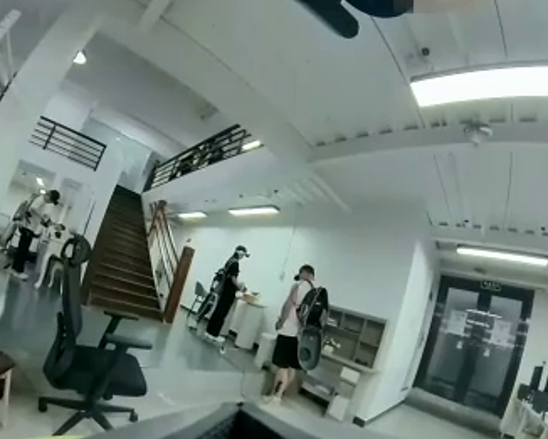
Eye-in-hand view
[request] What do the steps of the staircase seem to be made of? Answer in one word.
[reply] Wood
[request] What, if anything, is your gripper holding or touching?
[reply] Nothing that can be seen
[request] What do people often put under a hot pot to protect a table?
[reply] A trivet or heat-proof mat
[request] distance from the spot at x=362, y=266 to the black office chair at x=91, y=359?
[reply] 9.7 feet
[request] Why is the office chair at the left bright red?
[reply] The office chair at the left is black, not bright red.
